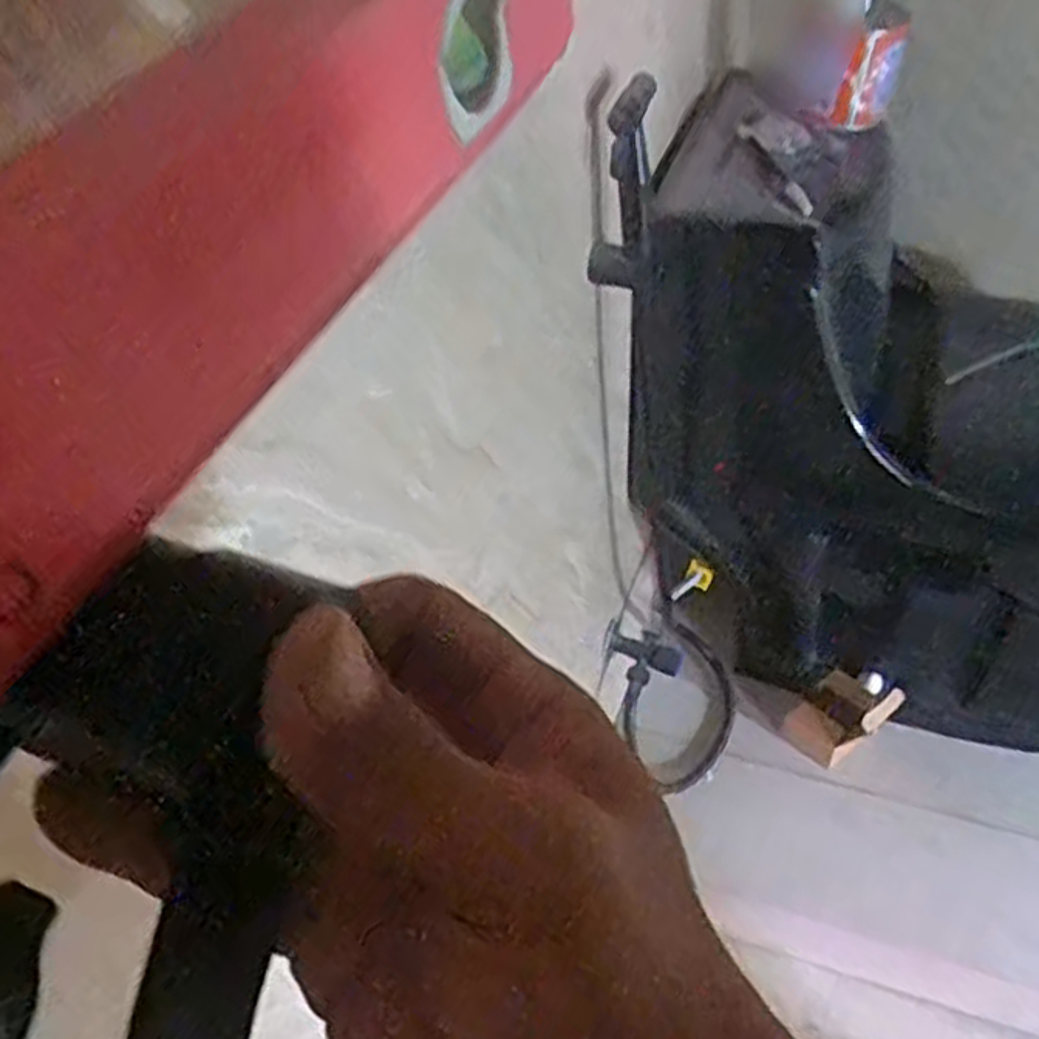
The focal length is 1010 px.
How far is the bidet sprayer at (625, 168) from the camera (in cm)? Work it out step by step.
Edge pixels: (642, 72), (613, 287)
Physical span ≈ 15.9 cm
Span in the image = √((642 − 613)² + (287 − 72)²) = 217 px
Distance = focal length × physical span / span in the image = 1010 × 15.9 / 217 = 74.0 cm
